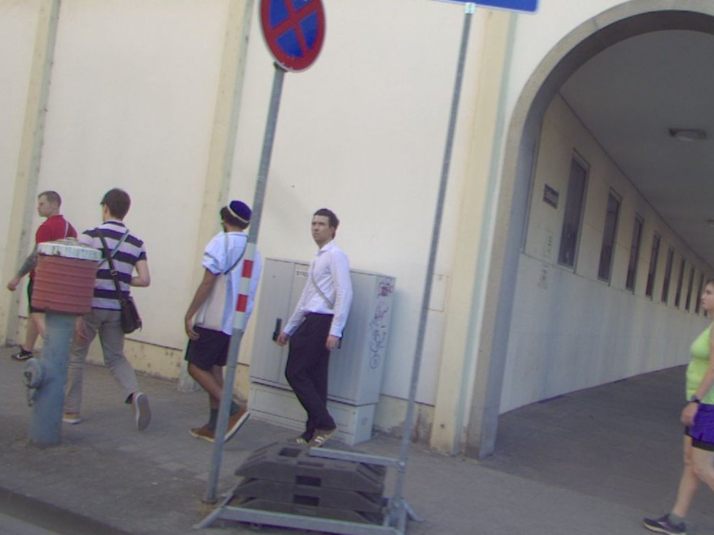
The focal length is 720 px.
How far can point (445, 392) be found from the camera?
19.8 ft

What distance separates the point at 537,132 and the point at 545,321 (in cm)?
372

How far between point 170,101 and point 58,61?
1.77 m

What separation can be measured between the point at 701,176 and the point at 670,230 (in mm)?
7161

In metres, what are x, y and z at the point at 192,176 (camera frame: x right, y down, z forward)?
(-1.67, -0.89, 7.74)

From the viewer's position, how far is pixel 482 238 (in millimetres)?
6029

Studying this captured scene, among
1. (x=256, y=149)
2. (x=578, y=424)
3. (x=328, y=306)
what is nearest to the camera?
(x=328, y=306)

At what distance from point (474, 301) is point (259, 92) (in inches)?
122

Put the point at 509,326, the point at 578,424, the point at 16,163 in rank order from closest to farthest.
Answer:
the point at 509,326, the point at 578,424, the point at 16,163

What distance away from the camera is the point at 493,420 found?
6063 mm

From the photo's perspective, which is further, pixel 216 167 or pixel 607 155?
pixel 607 155

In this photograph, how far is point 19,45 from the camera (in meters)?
9.21

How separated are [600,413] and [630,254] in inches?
225

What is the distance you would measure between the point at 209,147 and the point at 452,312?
3144 mm

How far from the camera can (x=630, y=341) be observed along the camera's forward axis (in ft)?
49.5

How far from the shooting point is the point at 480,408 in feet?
19.5

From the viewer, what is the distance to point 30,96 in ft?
29.0

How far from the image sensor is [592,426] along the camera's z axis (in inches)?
323

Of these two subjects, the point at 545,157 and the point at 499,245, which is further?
the point at 545,157

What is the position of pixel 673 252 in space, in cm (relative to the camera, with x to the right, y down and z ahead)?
(883, -40, 1934)

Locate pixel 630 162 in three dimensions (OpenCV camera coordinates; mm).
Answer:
(4500, -1671, 11535)

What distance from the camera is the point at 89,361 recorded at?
5910 mm

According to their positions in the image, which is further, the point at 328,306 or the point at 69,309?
the point at 328,306
